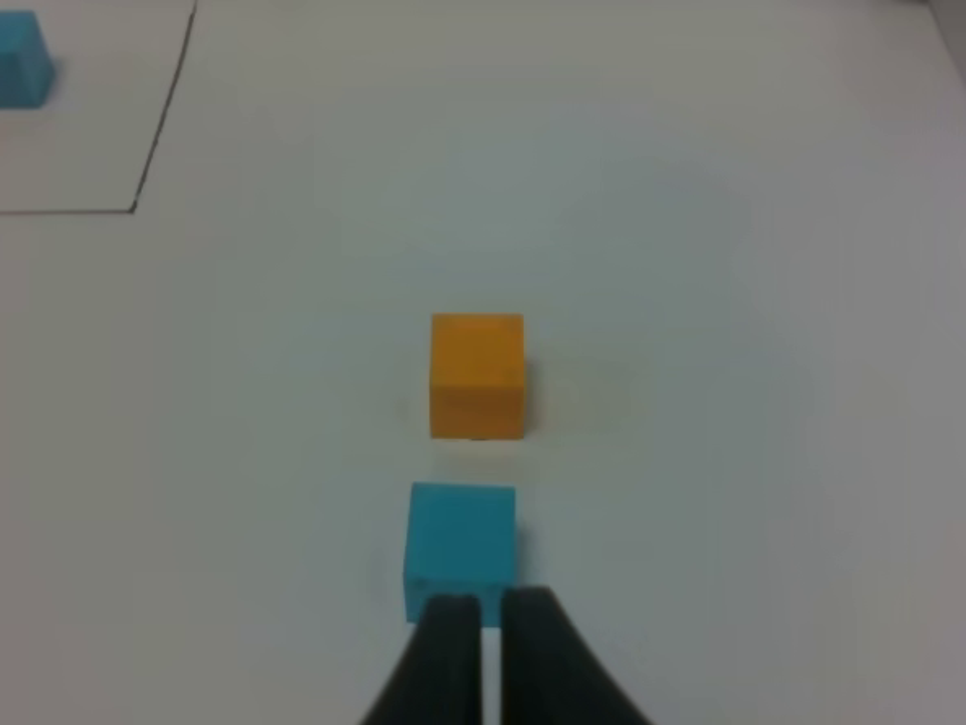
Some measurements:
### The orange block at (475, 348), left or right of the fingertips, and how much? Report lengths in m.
right by 0.02 m

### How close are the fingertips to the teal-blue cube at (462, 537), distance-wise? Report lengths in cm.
25 cm

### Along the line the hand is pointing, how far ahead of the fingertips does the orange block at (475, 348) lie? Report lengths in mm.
300 mm

